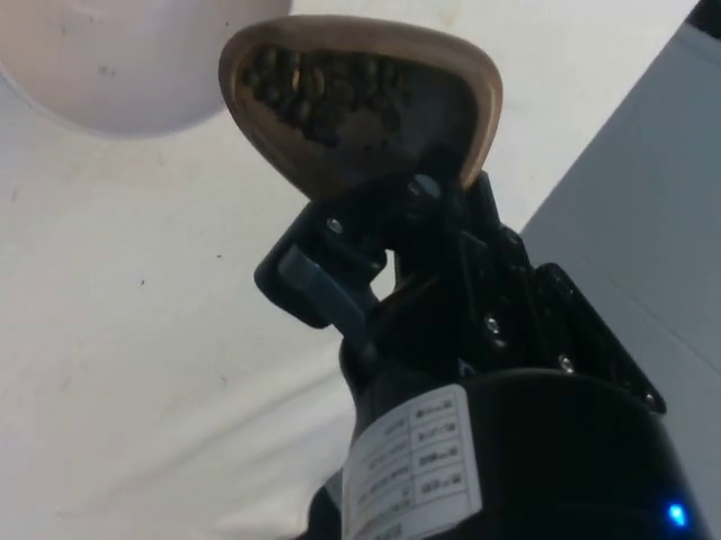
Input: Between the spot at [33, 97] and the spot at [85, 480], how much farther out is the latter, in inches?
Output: 10.9 in
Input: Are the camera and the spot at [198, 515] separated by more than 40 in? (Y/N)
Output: N
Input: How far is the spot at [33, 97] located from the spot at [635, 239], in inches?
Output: 45.6 in
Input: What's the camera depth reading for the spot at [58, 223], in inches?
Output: 14.2 in
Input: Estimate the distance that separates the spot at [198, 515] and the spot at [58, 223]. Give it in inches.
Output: 16.4 in
